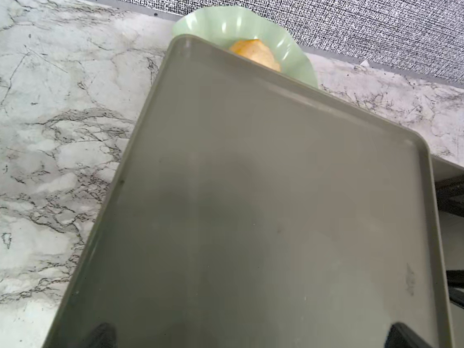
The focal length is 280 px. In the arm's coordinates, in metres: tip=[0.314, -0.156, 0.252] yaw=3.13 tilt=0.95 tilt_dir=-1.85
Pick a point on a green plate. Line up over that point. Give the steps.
Green plate: at (220, 24)
Spot straight below the gripper: (217, 329)
Error right in the image ≈ 0.027 m
Error up in the image ≈ 0.376 m
Image right, in the arm's axes = (cos(yaw), sin(yaw)) = (cos(3.13), sin(3.13)) = (-1.000, 0.012)
Image up, in the arm's axes = (-sin(yaw), cos(yaw)) = (-0.012, -1.000)
Move = error right × image right + error up × image up = 0.027 × (-1.000, 0.012) + 0.376 × (-0.012, -1.000) = (-0.032, -0.376) m
New position = tip + move = (0.314, -0.156) + (-0.032, -0.376) = (0.282, -0.532) m
Distance to move = √((-0.032)² + (-0.376)²) = 0.377 m
Lined up before the move (within 0.02 m)? 0.377 ≥ 0.02, so no
